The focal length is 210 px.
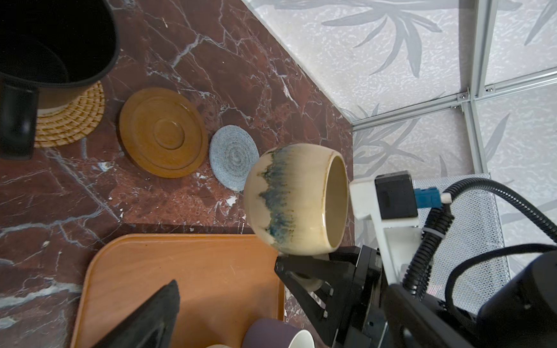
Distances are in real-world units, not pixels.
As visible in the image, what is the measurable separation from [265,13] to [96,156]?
1.481 ft

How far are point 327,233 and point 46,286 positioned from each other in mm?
254

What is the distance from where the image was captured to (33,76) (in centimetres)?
19.2

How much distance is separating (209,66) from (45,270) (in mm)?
305

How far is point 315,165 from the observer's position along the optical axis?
0.17m

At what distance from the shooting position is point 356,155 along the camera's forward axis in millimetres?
906

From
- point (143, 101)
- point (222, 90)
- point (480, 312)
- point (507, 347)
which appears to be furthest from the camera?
point (222, 90)

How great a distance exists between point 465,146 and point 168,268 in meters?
0.87

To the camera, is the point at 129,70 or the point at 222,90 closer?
the point at 129,70

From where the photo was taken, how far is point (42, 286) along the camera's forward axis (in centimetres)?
19.0

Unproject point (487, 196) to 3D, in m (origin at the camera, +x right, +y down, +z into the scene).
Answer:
(0.589, 0.059, 0.599)

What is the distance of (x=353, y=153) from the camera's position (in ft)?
2.74

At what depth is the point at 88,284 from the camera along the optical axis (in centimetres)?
21.0

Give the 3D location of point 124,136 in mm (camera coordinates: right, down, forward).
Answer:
(-170, -39, 240)

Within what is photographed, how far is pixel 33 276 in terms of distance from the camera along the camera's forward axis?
7.33 inches

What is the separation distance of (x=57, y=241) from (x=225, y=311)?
22.2 cm

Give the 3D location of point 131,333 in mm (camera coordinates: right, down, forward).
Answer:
(-46, 47, 68)

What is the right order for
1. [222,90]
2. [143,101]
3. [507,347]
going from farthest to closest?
[222,90], [143,101], [507,347]

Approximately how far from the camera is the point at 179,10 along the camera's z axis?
0.32 metres

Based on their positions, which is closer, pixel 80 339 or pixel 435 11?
pixel 80 339

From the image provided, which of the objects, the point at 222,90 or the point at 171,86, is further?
the point at 222,90

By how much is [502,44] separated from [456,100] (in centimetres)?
19.5

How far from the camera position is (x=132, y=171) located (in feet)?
0.83
